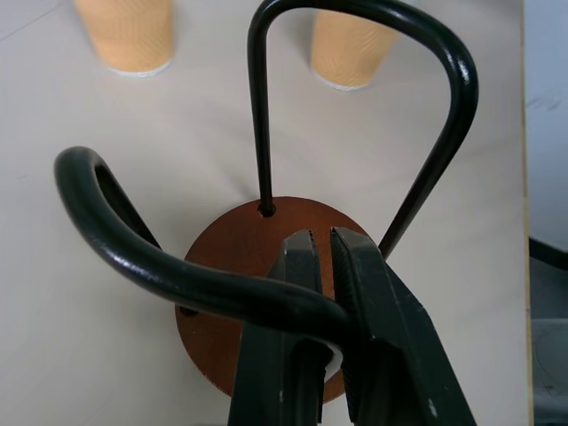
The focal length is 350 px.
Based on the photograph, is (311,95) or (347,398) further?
(311,95)

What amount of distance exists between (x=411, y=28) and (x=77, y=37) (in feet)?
0.95

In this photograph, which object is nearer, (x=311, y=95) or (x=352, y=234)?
(x=352, y=234)

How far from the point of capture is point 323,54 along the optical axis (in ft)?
0.86

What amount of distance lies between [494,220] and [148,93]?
0.831 ft

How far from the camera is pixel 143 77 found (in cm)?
25.7

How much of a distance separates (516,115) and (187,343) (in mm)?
304

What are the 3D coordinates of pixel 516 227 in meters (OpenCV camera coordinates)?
(0.152, 0.009, 0.227)

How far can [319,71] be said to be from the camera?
0.28 meters

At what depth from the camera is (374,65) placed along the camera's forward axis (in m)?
0.27

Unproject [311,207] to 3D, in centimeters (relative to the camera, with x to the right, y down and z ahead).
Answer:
(1.5, -0.4, 20.1)

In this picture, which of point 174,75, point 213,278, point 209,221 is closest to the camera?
point 213,278

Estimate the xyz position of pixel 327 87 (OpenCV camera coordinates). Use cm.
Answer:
(3.4, -10.1, 27.8)

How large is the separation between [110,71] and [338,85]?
0.17 meters

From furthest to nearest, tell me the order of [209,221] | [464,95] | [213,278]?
[209,221] > [464,95] > [213,278]

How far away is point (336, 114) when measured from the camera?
263mm

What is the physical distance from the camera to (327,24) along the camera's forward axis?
241mm

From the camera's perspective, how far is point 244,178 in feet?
0.72

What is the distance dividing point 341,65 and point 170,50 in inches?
5.07

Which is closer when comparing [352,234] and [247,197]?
[352,234]

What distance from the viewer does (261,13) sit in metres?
0.09

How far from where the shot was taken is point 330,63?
0.869 ft
